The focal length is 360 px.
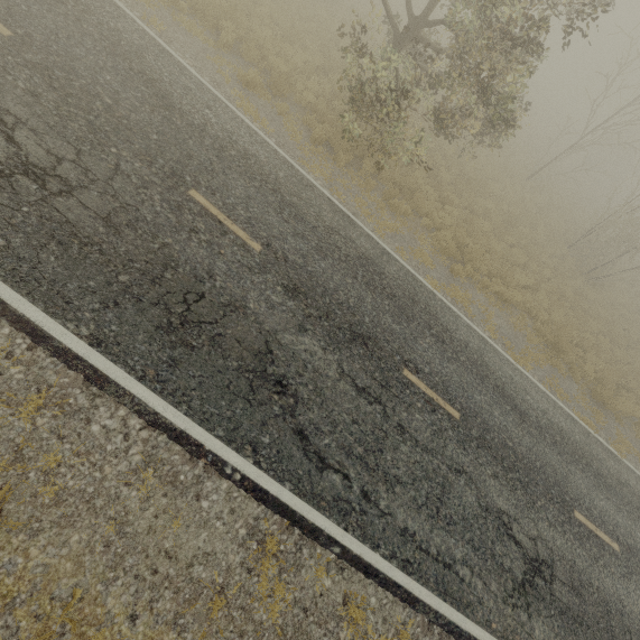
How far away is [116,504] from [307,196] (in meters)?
7.70

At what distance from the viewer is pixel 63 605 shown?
3749 mm

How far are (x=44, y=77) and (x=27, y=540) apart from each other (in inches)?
295

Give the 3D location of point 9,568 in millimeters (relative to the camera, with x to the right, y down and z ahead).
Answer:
(-3218, 2578, 3665)

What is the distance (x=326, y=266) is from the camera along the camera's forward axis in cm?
831

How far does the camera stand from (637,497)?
37.0ft

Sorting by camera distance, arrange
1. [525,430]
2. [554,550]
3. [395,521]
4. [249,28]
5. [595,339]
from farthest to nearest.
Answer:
[595,339] > [249,28] > [525,430] > [554,550] > [395,521]

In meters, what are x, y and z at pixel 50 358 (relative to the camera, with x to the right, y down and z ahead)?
(-3.57, 0.51, 4.71)

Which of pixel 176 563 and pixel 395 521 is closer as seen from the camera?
pixel 176 563

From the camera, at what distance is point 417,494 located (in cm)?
667

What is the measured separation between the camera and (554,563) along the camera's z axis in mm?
7760

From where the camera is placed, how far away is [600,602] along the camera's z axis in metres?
7.97

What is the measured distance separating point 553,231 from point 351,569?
72.3 feet

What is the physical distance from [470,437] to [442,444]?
101 cm

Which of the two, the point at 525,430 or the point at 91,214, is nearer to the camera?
the point at 91,214

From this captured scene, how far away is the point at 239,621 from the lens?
4.51 meters

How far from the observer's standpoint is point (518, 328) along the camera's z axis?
12.8 m

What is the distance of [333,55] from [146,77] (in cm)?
1003

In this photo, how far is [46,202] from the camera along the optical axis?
546 cm

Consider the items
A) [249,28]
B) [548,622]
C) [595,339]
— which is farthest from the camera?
[595,339]

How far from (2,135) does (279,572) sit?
781cm

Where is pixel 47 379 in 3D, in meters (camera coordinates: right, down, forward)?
(-3.52, 0.77, 4.58)

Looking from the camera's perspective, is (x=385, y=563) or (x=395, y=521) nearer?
(x=385, y=563)
